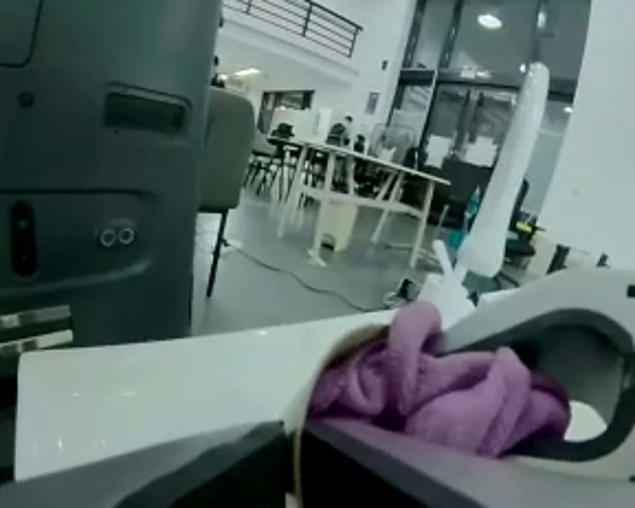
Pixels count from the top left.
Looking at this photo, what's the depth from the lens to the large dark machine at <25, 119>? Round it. ~25 centimetres
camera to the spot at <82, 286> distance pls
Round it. ~36 centimetres
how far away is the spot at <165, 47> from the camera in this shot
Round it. ~34 centimetres
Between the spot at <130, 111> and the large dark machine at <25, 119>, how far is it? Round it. ~12 centimetres
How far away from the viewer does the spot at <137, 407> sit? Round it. ~22 centimetres
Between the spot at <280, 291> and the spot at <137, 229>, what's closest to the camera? The spot at <137, 229>
